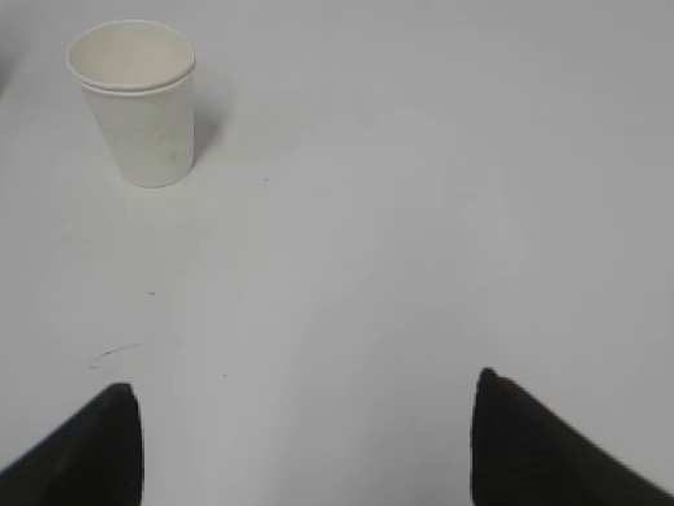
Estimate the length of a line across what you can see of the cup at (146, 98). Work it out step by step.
Physical size ≈ 6.7 cm
Edge pixels: (97, 123), (193, 76)
Size in the image = √((193 - 97)² + (123 - 76)²) = 107 px
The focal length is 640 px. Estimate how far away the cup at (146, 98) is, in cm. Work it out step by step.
Depth = focal length × physical size / size in the image = 640 × 6.7 / 107 = 40.1 cm
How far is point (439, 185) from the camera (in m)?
0.462
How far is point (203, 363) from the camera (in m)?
0.372
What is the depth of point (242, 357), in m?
0.375
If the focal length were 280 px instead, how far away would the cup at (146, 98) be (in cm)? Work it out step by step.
Depth = focal length × physical size / size in the image = 280 × 6.7 / 107 = 17.5 cm
